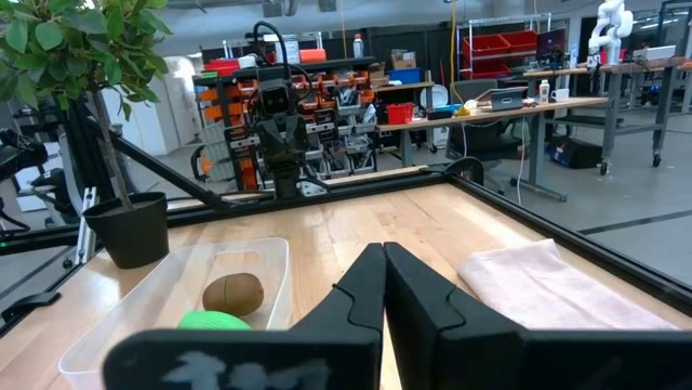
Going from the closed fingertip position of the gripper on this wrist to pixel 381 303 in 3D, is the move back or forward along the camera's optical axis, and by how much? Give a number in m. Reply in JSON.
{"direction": "back", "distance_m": 0.043}

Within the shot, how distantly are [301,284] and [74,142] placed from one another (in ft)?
1.657

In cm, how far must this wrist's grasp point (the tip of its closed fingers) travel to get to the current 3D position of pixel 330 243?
45.6

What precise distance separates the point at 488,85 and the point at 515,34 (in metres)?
2.112

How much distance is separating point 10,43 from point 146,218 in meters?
0.260

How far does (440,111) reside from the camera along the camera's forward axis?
2.393m

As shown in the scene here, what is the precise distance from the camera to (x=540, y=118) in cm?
276.6

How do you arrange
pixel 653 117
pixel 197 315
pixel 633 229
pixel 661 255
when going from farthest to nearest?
pixel 653 117
pixel 633 229
pixel 661 255
pixel 197 315

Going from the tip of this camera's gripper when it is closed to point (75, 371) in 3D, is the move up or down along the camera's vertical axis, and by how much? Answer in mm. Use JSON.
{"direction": "down", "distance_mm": 109}

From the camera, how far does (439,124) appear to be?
7.463ft

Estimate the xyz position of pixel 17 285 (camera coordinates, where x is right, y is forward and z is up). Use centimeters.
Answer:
(-212.7, 222.1, -57.6)

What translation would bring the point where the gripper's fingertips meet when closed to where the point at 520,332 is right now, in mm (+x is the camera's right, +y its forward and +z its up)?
(7, -74, 5)

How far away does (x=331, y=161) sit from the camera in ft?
7.634

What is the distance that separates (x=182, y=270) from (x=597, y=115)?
3.914 meters

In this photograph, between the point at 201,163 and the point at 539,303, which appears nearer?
the point at 539,303

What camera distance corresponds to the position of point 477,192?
2.243 ft

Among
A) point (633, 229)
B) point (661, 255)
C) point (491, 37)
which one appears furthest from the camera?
point (491, 37)

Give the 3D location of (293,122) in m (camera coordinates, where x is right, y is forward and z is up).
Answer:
(-0.088, 0.562, 0.117)

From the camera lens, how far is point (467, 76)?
14.808ft

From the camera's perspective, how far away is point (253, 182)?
8.368 feet

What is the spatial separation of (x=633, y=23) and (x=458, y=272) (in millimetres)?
3600

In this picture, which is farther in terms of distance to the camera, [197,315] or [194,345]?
[197,315]

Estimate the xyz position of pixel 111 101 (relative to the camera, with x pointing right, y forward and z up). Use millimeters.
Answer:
(-374, 547, 149)

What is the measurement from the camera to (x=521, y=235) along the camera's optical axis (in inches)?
20.22

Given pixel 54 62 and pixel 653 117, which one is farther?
pixel 653 117

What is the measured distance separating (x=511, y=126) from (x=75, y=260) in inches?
125.99

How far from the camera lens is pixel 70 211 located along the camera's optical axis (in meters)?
2.208
